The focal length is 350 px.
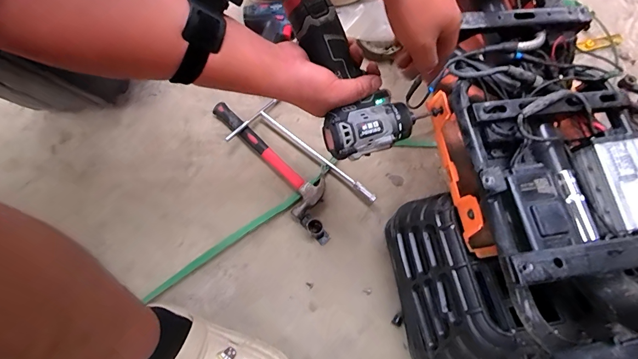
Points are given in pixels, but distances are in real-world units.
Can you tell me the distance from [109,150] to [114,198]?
0.112m

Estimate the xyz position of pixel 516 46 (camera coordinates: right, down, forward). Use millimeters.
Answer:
(253, -171, 448)

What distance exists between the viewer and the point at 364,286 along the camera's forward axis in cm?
62.2

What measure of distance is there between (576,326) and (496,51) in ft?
1.132

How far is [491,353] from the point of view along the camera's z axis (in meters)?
0.397

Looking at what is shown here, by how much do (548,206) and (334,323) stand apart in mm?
383

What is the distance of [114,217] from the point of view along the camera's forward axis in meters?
0.647

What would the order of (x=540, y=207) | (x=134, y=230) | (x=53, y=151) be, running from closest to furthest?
(x=540, y=207), (x=134, y=230), (x=53, y=151)

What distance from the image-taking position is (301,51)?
405 millimetres

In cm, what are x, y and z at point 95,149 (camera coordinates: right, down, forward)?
(-45.8, -6.2, 71.5)

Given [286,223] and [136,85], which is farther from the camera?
[136,85]

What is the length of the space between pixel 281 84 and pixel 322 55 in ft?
0.206

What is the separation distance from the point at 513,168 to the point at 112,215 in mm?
659

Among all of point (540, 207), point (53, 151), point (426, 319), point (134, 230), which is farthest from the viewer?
point (53, 151)

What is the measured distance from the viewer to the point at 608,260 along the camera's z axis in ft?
1.151

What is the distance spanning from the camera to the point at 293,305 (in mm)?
604

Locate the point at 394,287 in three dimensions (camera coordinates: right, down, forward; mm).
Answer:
(134, 192, 621)

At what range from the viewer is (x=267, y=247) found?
2.117ft

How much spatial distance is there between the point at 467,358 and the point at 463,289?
8.5 centimetres

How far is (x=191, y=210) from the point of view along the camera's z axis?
0.676 metres

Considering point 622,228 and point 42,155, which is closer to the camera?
point 622,228

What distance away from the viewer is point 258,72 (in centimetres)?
36.9

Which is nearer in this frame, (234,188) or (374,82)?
(374,82)
